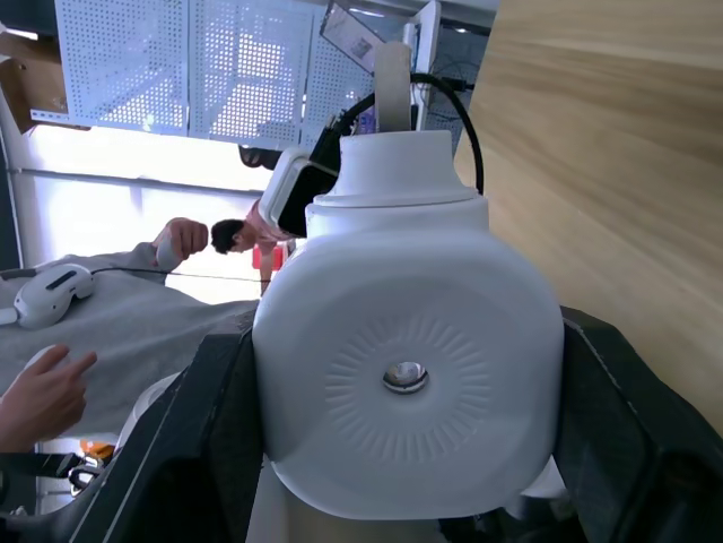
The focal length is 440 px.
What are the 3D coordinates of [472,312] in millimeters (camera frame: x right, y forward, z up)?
(19, 76, -8)

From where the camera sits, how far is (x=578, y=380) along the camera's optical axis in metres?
0.076

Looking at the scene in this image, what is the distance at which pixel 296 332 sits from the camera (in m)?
0.076

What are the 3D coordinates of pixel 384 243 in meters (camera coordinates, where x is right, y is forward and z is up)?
(0.004, 0.075, 0.004)

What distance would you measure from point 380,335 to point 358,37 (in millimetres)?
1160

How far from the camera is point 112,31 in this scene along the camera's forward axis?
114.3 cm

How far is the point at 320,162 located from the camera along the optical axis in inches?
9.89

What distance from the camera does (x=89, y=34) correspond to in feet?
3.726

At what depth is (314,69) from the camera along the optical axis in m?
1.325

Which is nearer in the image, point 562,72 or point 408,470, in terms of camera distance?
point 408,470

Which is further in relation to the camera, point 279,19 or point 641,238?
point 279,19

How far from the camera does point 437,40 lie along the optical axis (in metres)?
0.940

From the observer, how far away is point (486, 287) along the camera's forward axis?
0.075 meters

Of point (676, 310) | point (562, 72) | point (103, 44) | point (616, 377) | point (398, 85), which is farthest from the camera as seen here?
point (103, 44)

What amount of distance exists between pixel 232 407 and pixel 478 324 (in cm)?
4.3

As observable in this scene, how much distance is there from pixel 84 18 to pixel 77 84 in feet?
0.548

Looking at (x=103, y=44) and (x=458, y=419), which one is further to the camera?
(x=103, y=44)

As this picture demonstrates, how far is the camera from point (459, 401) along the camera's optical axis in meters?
0.081

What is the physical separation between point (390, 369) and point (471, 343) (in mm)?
16

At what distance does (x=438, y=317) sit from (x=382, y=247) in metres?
0.016

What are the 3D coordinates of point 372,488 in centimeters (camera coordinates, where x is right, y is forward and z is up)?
(0.2, 8.4, -4.2)

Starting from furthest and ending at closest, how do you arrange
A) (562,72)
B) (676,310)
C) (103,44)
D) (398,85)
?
1. (103,44)
2. (562,72)
3. (676,310)
4. (398,85)

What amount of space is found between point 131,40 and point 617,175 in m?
1.258
